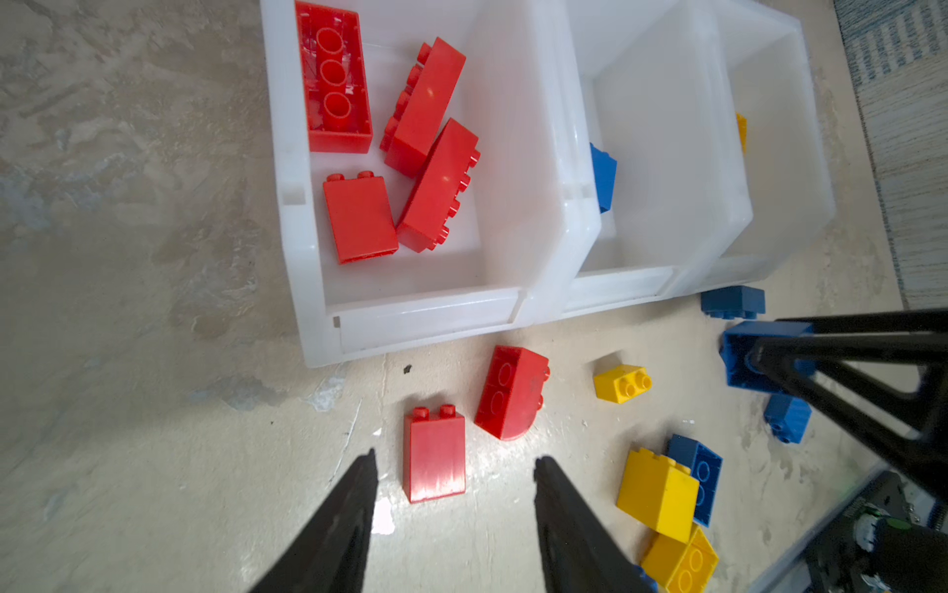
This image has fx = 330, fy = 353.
To reach the blue brick at pixel (x=788, y=412) from the image centre, should the gripper move away from or towards the image's right edge?
=> Towards
After turning the image a quarter turn counterclockwise, would the blue brick at pixel (x=788, y=412) sit above or below the long red lego at pixel (x=413, y=126)?
=> Above
Pushing the yellow brick at pixel (x=659, y=487) away from the long red lego at pixel (x=413, y=126): right or left, camera view?
=> Right
Suppose we store range-from-camera for the blue brick at pixel (x=788, y=412) and the long red lego at pixel (x=413, y=126). Which gets the minimum of the two ranges, the long red lego at pixel (x=413, y=126) or the blue brick at pixel (x=788, y=412)?
=> The long red lego
Suppose the left side of the image were blacked out. Would the yellow brick at pixel (x=659, y=487) be hidden?
=> No
Which fits the blank to make this false, closer to or farther from: 'the blue brick at pixel (x=788, y=412) is ___ the camera than the long red lego at pixel (x=413, y=126)'?
=> Closer to
